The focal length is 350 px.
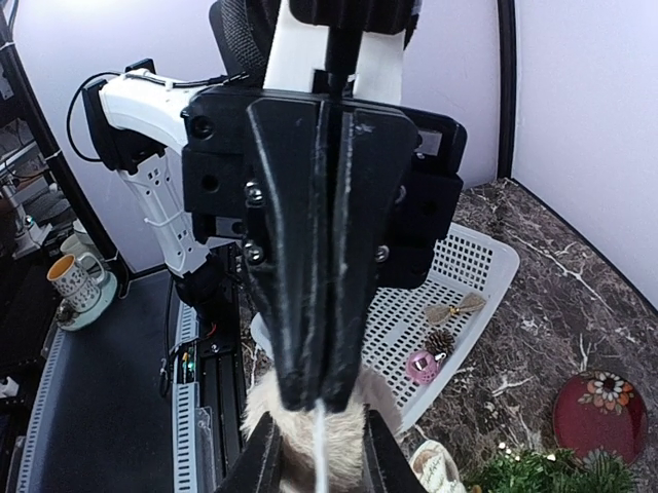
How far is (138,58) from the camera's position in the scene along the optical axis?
1.719ft

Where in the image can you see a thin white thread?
(321, 437)

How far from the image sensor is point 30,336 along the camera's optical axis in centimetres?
68.8

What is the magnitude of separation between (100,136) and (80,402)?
1.646 ft

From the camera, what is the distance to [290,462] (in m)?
0.078

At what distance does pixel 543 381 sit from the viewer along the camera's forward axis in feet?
1.349

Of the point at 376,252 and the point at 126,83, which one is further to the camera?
the point at 126,83

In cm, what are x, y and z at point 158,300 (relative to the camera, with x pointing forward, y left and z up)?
(70.7, 34.9, -11.6)

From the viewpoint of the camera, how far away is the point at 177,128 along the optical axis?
267 millimetres

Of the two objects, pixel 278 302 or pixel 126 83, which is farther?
pixel 126 83

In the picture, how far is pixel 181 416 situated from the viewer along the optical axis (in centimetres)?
48.5

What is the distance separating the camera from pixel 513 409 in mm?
395

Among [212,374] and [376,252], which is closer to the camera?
[376,252]

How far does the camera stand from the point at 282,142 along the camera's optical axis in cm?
8.5

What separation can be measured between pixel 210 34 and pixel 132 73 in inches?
10.77

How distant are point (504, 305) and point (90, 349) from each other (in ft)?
2.670

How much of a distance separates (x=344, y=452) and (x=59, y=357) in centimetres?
82.6

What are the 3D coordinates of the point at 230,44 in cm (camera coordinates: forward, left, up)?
(17.5, 5.1, 11.6)
